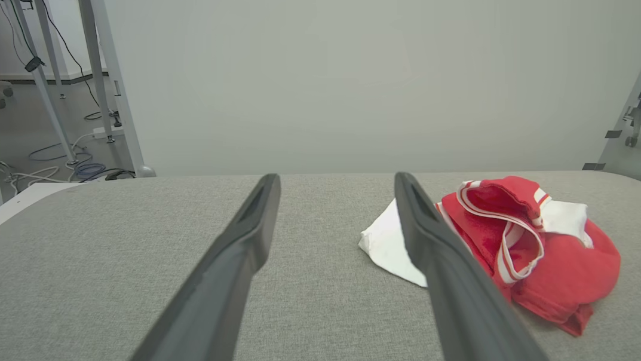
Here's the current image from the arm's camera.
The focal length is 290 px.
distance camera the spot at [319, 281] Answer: 28.2 centimeters or so.
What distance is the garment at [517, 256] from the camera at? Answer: Approximately 26.2 centimeters.
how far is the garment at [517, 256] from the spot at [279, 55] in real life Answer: My estimate is 54.0 centimeters.
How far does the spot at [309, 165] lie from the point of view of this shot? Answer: Roughly 73.4 centimeters.
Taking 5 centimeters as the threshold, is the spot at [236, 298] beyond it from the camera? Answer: Yes
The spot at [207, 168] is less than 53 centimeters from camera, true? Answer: No
